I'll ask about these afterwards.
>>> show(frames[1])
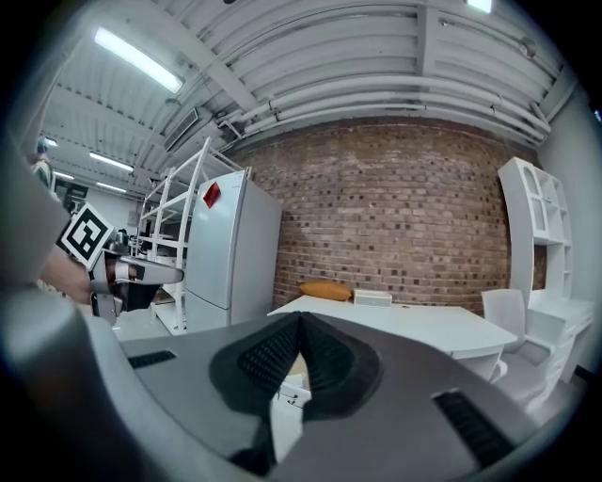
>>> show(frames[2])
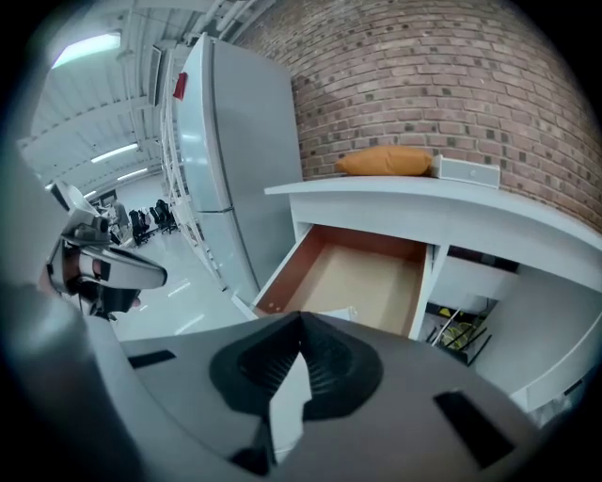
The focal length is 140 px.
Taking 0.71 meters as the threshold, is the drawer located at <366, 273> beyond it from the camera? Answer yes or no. No
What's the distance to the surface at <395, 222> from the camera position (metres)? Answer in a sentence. Judging by eye, the surface at <395, 222> is 0.204 meters from the camera.
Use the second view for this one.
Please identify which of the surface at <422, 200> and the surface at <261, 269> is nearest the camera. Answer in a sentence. Between the surface at <422, 200> and the surface at <261, 269>, the one that comes first in depth is the surface at <422, 200>.
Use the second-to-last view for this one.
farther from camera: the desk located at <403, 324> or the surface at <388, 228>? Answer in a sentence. Ranking the desk located at <403, 324> and the surface at <388, 228> by depth, the farther comes out as the surface at <388, 228>.
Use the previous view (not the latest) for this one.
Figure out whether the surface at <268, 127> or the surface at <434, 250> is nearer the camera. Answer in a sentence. Comparing the surface at <434, 250> with the surface at <268, 127>, the nearer to the camera is the surface at <434, 250>.
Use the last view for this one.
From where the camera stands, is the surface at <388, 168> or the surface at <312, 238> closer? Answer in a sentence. The nearer to the camera, of the surface at <388, 168> and the surface at <312, 238>, is the surface at <312, 238>.
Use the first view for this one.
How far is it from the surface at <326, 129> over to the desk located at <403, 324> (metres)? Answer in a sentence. The segment joining the surface at <326, 129> and the desk located at <403, 324> has a length of 1.867 meters.
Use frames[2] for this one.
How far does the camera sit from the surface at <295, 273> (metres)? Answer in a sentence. The surface at <295, 273> is at a depth of 0.366 meters.
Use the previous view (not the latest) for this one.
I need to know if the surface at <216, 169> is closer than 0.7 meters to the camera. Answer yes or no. No
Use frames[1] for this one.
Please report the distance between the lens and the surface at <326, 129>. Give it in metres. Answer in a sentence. Along the camera's viewing axis, the surface at <326, 129> is 1.334 meters out.
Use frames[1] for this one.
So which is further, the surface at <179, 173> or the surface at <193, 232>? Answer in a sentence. When the surface at <179, 173> and the surface at <193, 232> are compared by camera distance, the farther is the surface at <179, 173>.
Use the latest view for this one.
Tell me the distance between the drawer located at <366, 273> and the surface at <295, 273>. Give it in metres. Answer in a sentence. Measured point to point, the drawer located at <366, 273> and the surface at <295, 273> are 0.184 meters apart.
